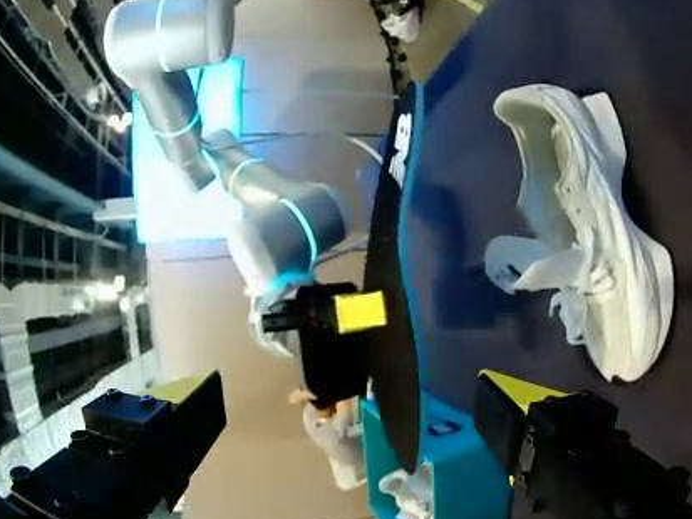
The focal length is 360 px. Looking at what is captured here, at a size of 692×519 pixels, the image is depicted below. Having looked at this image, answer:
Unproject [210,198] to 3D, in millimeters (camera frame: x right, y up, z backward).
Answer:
(-760, 336, -1860)

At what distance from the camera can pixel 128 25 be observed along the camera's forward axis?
1.031 ft

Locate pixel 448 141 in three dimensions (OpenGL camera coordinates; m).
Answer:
(0.183, 0.210, -0.591)

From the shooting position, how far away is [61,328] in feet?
12.852

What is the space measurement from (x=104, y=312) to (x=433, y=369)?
6282 mm

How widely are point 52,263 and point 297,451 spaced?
14.328ft

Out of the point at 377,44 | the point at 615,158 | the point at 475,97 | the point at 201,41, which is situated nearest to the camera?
the point at 615,158

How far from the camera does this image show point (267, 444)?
2446 millimetres

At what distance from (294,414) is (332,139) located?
2.018m

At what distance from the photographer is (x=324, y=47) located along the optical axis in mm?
2338

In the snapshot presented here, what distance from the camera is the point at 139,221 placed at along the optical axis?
1.741 metres

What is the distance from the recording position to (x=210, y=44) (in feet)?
1.211

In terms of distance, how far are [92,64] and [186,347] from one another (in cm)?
506.9

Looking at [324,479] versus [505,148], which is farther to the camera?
[324,479]

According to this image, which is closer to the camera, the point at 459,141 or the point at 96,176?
the point at 459,141

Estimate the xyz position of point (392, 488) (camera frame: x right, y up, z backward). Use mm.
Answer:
(100, -500, -653)

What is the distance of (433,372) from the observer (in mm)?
705

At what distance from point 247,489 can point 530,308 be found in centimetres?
248.6

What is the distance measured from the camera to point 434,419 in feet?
1.868

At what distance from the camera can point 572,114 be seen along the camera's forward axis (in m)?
0.243

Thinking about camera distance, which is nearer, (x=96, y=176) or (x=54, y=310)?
(x=54, y=310)

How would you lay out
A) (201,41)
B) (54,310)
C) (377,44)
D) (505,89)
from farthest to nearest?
(54,310) > (377,44) > (505,89) > (201,41)

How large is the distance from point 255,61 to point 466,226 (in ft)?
7.440
